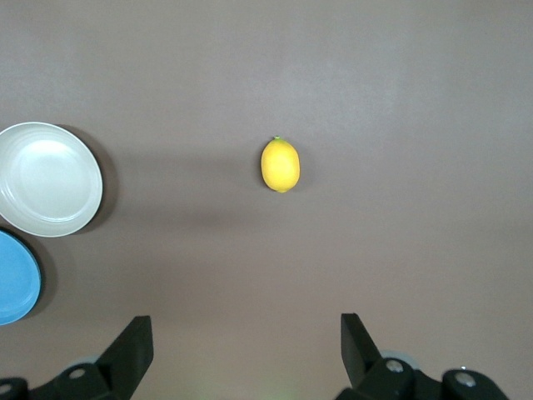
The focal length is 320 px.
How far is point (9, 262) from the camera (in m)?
0.570
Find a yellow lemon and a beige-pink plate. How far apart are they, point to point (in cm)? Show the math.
Yellow lemon: at (280, 165), depth ~ 51.1 cm
Beige-pink plate: at (49, 178), depth ~ 54.8 cm
Difference in the image plane ~ 39.5 cm
Depth difference = 54.8 - 51.1 = 3.7 cm
Distance = sqrt(difference in the image plane**2 + depth difference**2) = sqrt(39.5**2 + 3.7**2) = 39.7 cm
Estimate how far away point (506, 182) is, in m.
0.573
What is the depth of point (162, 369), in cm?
64.2
